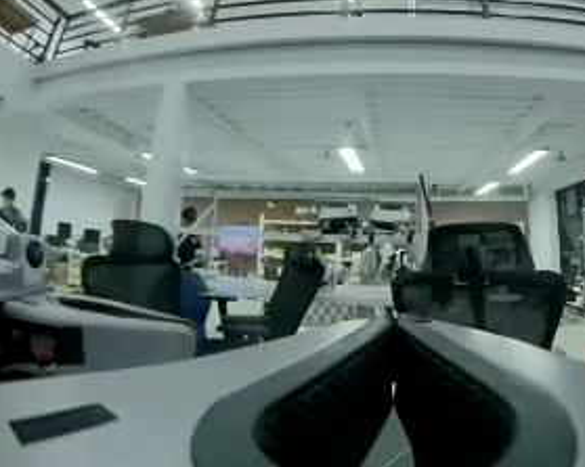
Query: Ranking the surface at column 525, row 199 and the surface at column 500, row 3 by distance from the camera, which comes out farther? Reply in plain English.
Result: the surface at column 525, row 199
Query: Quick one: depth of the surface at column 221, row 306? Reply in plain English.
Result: About 6.9 ft from the camera.
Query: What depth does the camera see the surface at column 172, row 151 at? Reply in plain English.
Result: Its depth is about 8.4 ft.
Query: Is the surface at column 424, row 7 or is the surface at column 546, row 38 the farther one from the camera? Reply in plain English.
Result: That would be the surface at column 424, row 7.
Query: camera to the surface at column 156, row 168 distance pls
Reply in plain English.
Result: Depth: 8.4 ft.
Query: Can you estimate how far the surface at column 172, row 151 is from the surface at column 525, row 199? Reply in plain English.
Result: About 18.9 ft.
